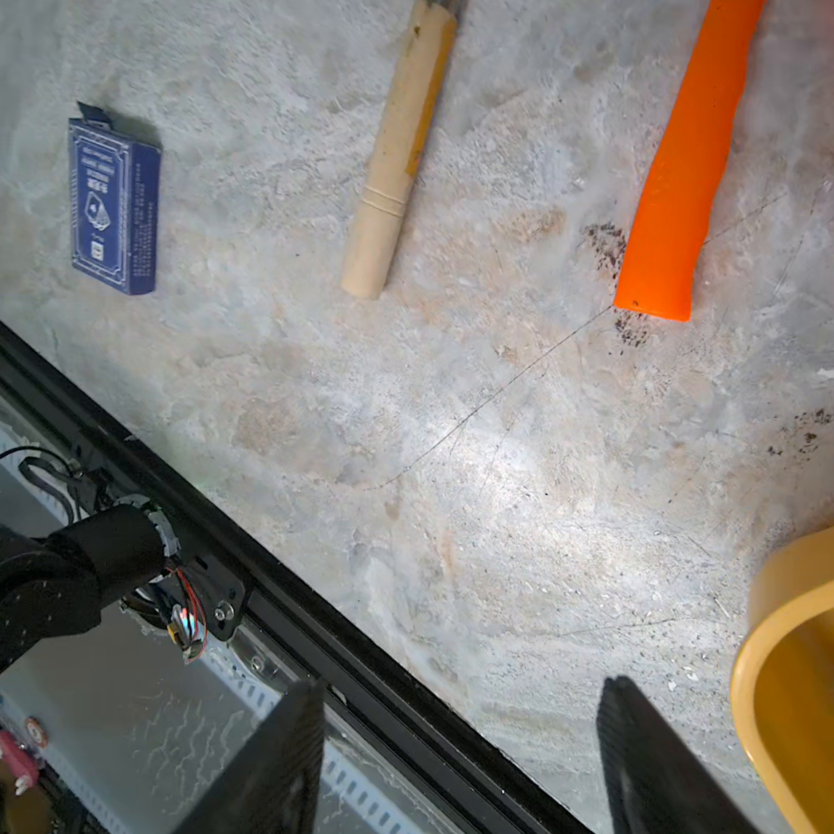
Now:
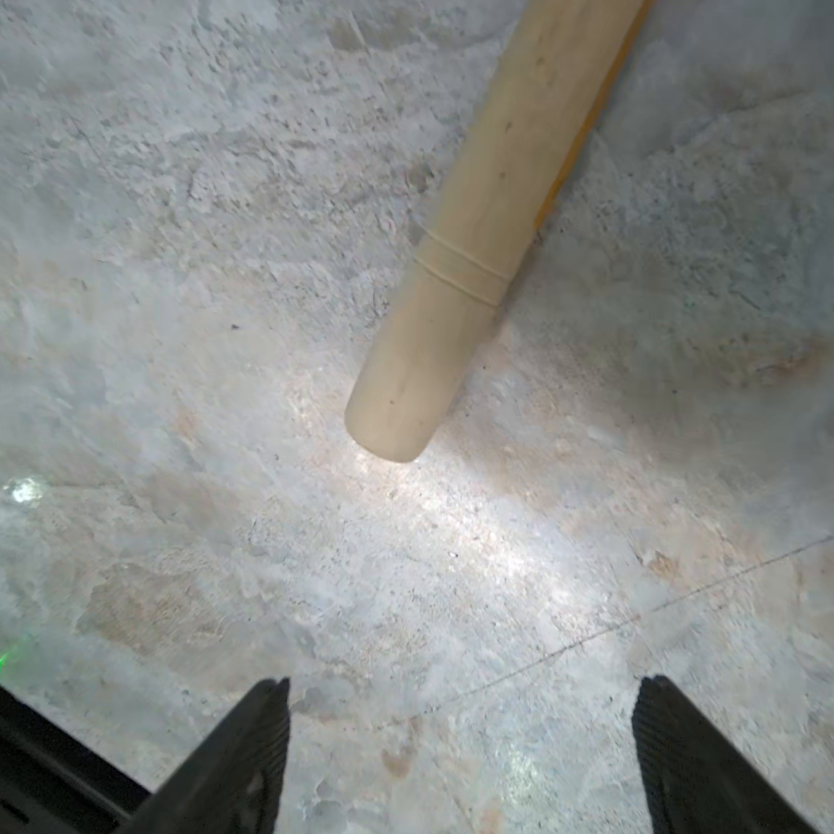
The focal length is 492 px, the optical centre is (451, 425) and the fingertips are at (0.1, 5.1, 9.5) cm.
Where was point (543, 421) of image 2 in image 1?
[438, 279]
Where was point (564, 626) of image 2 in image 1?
[466, 401]
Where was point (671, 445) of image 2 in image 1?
[500, 281]
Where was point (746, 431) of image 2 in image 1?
[534, 267]
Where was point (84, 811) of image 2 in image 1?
[234, 561]
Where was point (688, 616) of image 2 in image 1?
[527, 384]
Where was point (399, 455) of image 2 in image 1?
[365, 295]
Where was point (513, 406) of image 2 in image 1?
[424, 273]
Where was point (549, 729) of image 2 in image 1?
[468, 472]
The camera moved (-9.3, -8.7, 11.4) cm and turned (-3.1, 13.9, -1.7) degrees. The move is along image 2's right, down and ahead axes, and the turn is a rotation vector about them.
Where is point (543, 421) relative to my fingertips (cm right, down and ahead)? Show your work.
Match in image 1: (438, 279)
Lens distortion: small
Without the rotation = (438, 279) rotated by (3.1, -13.9, 1.7) degrees = (319, 241)
Disparity in x = 319 − 543 = -224 px
Pixels from centre = 319 − 451 = -132 px
Depth = (focal length × move right − pixels from centre × move ahead) ÷ disparity = (492 × (-9.3) − (-132) × 11.4) ÷ (-224) = (-4575.6 − (-1504.8)) ÷ (-224) = -3070.8 ÷ (-224) = 13.7 cm
Right of the camera = (x − centre x) × depth ÷ focal length = (543 − 451) × 13.7 ÷ 492 = 2.6 cm
Down from the camera = (y − centre y) × depth ÷ focal length = (421 − 425) × 13.7 ÷ 492 = -0.1 cm
From the fingertips = (right, down, depth) − fingertips = (2.6, -0.1, 13.7) − (0.1, 5.1, 9.5) = (2.5, -5.2, 4.2) cm
Between the fingers? no
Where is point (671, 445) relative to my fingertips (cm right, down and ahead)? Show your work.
Match in image 1: (500, 281)
Lens distortion: small
Without the rotation = (500, 281) rotated by (3.1, -13.9, 1.7) degrees = (385, 251)
Disparity in x = 385 − 671 = -286 px
Pixels from centre = 385 − 451 = -66 px
Depth = (focal length × move right − pixels from centre × move ahead) ÷ disparity = (492 × (-9.3) − (-66) × 11.4) ÷ (-286) = (-4575.6 − (-752.4)) ÷ (-286) = -3823.2 ÷ (-286) = 13.4 cm
Right of the camera = (x − centre x) × depth ÷ focal length = (671 − 451) × 13.4 ÷ 492 = 6.0 cm
Down from the camera = (y − centre y) × depth ÷ focal length = (445 − 425) × 13.4 ÷ 492 = 0.5 cm
From the fingertips = (right, down, depth) − fingertips = (6.0, 0.5, 13.4) − (0.1, 5.1, 9.5) = (5.9, -4.6, 3.9) cm
Between the fingers? no
